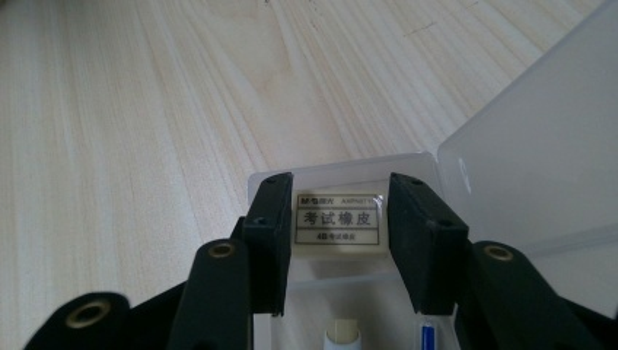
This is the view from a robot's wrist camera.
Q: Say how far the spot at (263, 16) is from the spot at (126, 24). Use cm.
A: It's about 8.7 centimetres.
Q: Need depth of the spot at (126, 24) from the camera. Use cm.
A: I'd say 19.4 centimetres.
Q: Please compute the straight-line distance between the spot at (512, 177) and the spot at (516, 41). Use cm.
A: Roughly 8.3 centimetres in a straight line.
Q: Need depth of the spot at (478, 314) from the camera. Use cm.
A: Roughly 6.3 centimetres.
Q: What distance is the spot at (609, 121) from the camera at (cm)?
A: The camera is 8.7 centimetres from the spot at (609, 121).
